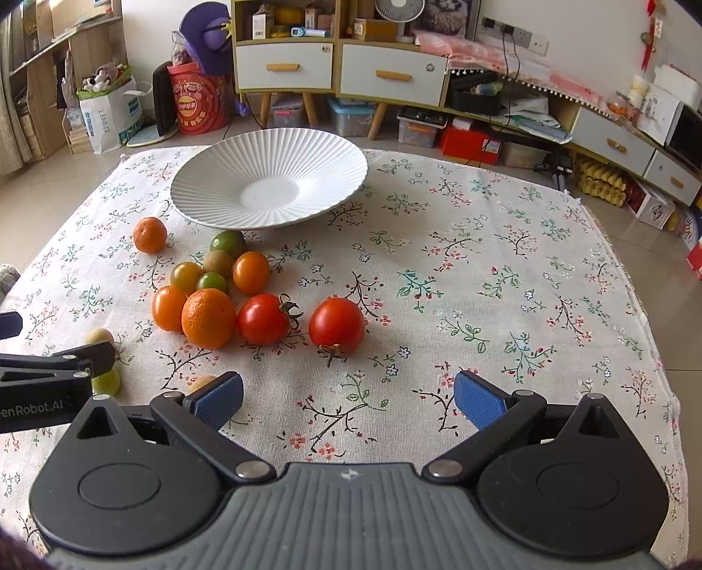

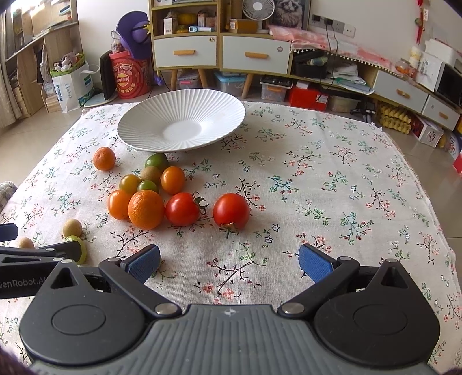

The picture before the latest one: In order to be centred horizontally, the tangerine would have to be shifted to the right.
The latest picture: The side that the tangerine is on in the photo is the left.
